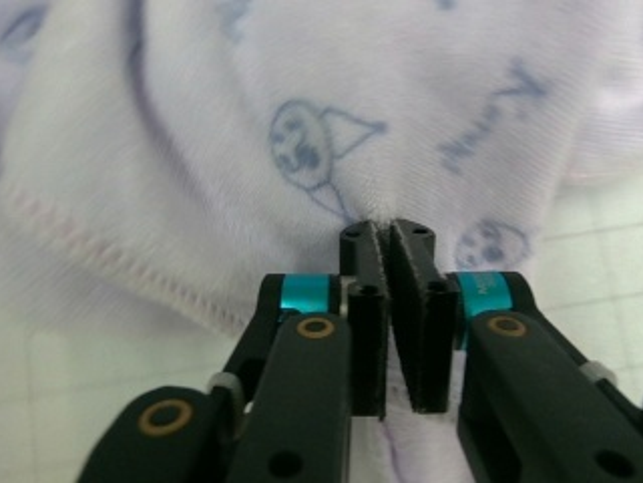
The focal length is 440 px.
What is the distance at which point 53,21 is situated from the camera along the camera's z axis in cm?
11.1

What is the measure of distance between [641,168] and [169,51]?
0.452 ft

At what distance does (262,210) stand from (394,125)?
0.129 ft

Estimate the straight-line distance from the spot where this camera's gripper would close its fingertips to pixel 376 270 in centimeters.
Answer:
2.6

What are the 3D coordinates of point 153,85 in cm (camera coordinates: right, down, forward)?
(-4.2, -4.0, 11.2)

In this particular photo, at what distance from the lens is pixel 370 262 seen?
3.48 inches

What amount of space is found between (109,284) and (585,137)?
0.448 feet

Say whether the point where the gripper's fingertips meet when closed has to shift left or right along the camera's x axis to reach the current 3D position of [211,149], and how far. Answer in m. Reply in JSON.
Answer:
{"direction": "left", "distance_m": 0.040}

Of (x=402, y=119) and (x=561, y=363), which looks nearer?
(x=561, y=363)

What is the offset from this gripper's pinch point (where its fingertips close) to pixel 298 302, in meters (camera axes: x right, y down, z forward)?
(-0.017, 0.006, -0.026)

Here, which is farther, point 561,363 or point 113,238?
point 113,238

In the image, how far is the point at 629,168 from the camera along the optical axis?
0.127 meters

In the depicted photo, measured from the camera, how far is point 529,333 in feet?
0.222

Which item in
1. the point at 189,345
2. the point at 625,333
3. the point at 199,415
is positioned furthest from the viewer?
the point at 625,333

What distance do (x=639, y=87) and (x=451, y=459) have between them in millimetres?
122

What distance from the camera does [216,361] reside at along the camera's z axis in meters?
0.101

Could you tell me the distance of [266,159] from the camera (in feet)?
0.362

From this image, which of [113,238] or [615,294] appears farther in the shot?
[615,294]

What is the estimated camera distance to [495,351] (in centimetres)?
6.4

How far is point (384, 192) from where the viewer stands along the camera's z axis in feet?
0.357

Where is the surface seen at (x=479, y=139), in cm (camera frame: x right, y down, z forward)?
(4.0, -2.6, 10.9)

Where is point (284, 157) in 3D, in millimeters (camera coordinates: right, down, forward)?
(-9, -21, 110)

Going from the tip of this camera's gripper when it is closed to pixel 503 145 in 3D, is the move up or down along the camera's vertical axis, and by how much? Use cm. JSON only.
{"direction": "up", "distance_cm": 3.0}

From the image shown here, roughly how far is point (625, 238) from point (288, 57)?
109 mm

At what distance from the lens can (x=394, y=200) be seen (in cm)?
10.9

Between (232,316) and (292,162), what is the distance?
0.133ft

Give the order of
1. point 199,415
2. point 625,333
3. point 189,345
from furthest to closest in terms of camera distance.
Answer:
point 625,333
point 189,345
point 199,415
